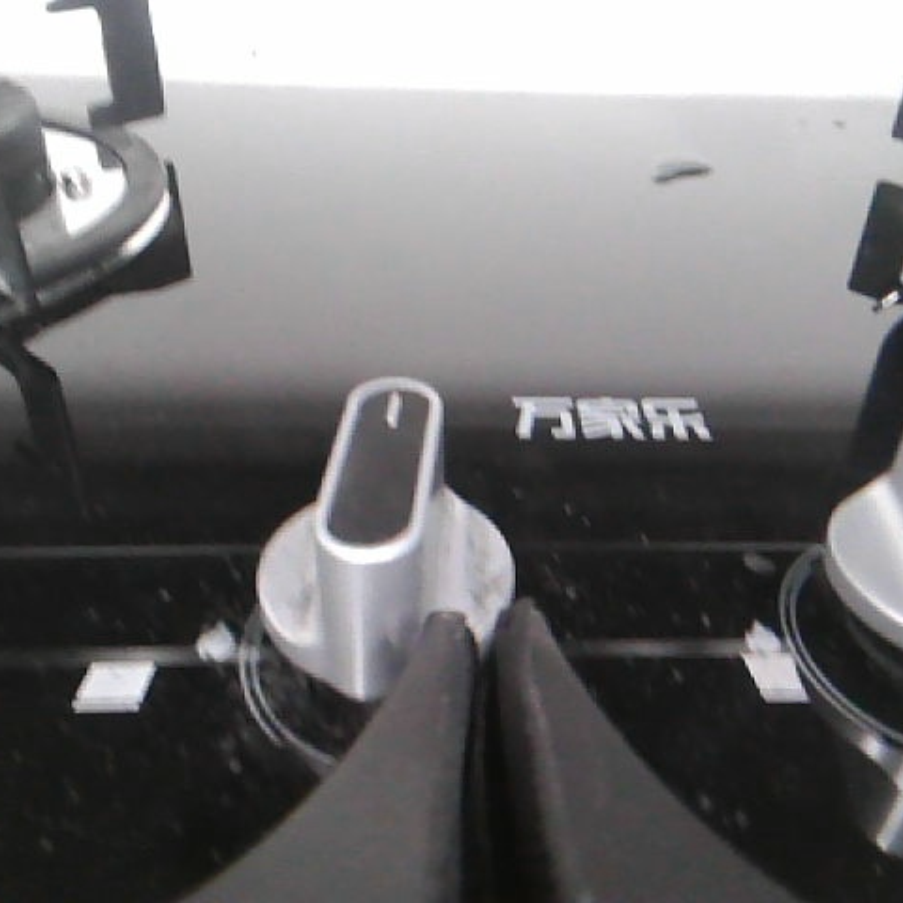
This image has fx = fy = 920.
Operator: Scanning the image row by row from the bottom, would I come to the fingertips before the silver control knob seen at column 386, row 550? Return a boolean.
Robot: true
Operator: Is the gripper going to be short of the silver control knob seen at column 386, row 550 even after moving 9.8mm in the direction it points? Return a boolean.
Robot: true
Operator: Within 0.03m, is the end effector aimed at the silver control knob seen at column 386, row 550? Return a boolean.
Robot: true
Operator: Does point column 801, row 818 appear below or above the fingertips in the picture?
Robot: below
